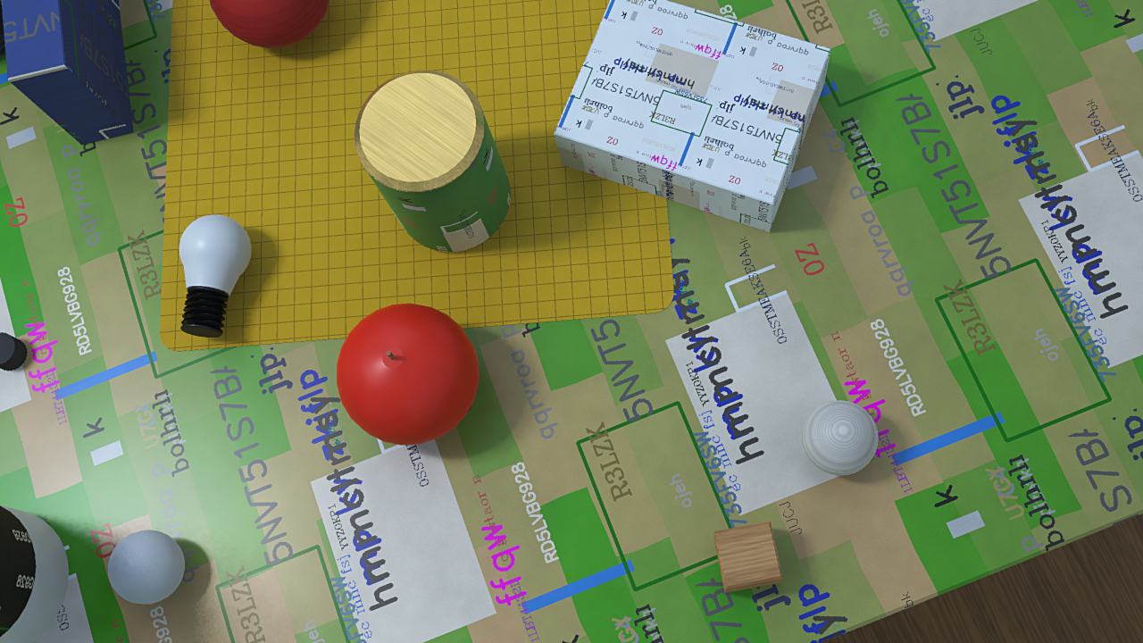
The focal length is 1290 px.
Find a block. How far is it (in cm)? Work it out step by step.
Position in the image: (747, 556)
Endpoints: (741, 526), (754, 587)
Size in the image = √((754 - 741)² + (587 - 526)²) = 62 px
Real size ≈ 3.4 cm
Distance = focal length × real size / size in the image = 1290 × 3.4 / 62 = 70.7 cm
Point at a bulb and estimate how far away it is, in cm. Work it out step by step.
Position in the image: (211, 271)
Endpoints: (215, 214), (215, 337)
Size in the image = 337 - 214 = 123 px
Real size ≈ 7.5 cm
Distance = focal length × real size / size in the image = 1290 × 7.5 / 123 = 78.7 cm
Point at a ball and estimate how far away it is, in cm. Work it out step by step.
Position in the image: (146, 567)
Endpoints: (108, 567), (184, 567)
Size in the image = 184 - 108 = 76 px
Real size ≈ 4.2 cm
Distance = focal length × real size / size in the image = 1290 × 4.2 / 76 = 71.3 cm
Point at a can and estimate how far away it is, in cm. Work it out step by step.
Position in the image: (434, 159)
Endpoints: (378, 189), (490, 133)
Size in the image = √((490 - 378)² + (189 - 133)²) = 125 px
Real size ≈ 7.0 cm
Distance = focal length × real size / size in the image = 1290 × 7.0 / 125 = 72.2 cm
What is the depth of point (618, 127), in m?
0.770
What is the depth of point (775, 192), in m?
0.749
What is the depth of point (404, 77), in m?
0.724
